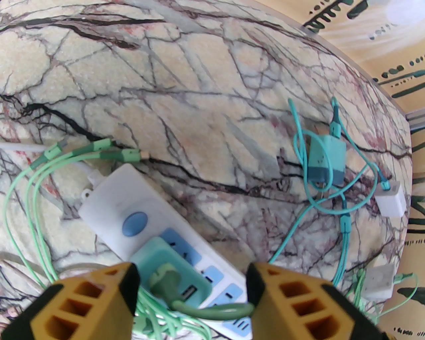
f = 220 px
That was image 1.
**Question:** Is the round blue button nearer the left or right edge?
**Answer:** left

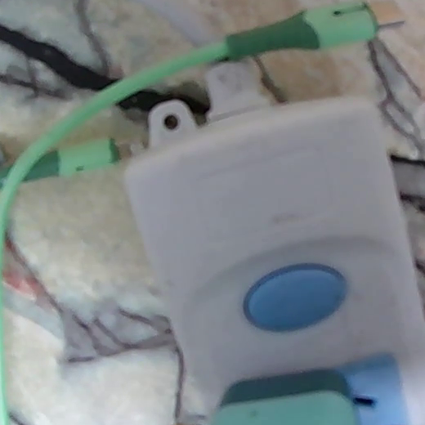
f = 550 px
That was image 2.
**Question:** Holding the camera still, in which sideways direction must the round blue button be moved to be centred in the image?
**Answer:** left

